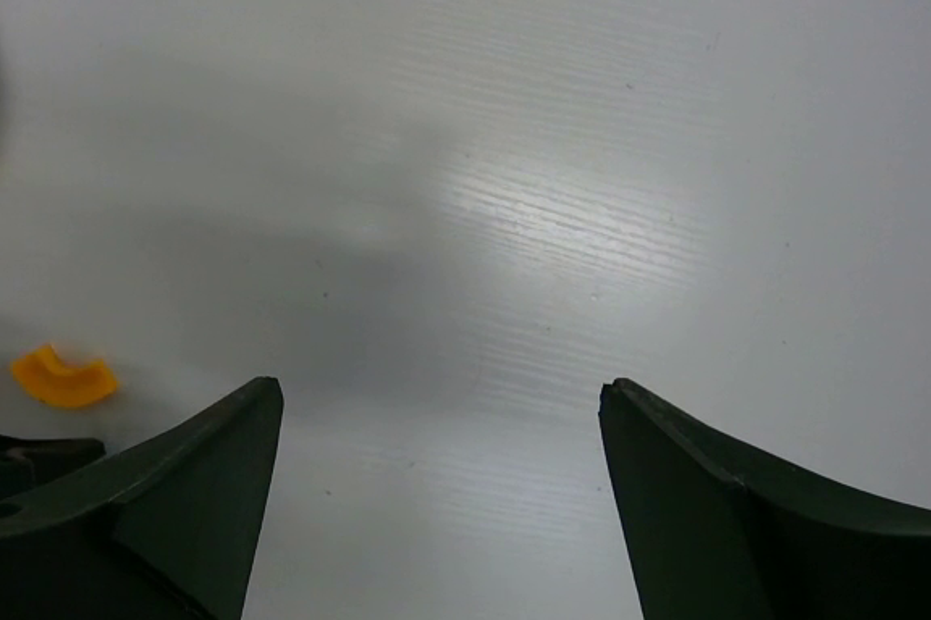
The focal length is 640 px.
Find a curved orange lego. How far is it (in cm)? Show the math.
Pixel: (57, 383)
Edges: (12, 363), (111, 393)
Size in the image = sqrt((111 - 12)^2 + (393 - 363)^2) = 103 px
Physical size: about 4.4 cm
Depth = focal length * physical size / size in the image = 640 * 4.4 / 103 = 27.3 cm
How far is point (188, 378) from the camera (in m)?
0.285
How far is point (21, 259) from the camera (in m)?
0.272
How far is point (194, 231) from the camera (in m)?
0.274
